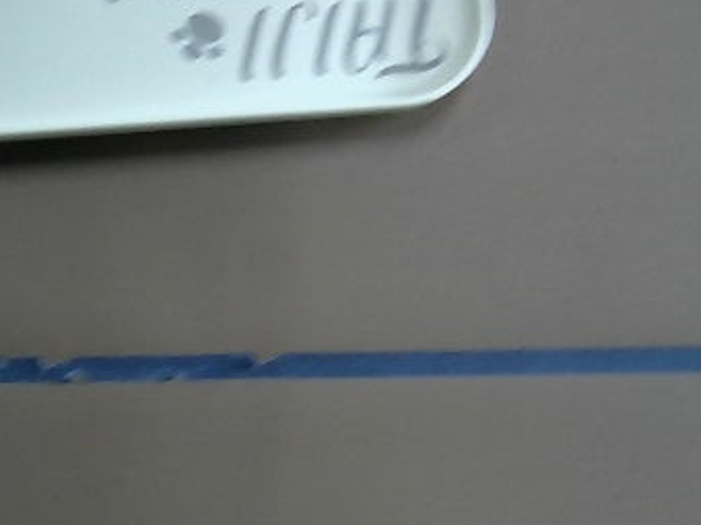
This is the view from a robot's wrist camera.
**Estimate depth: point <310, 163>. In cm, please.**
37.3 cm

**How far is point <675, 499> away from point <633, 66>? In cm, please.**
16.6 cm

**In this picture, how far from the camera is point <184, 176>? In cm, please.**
36.8 cm

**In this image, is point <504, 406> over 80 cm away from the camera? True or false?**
false

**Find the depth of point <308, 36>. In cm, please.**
38.0 cm

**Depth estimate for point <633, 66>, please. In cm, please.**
39.0 cm

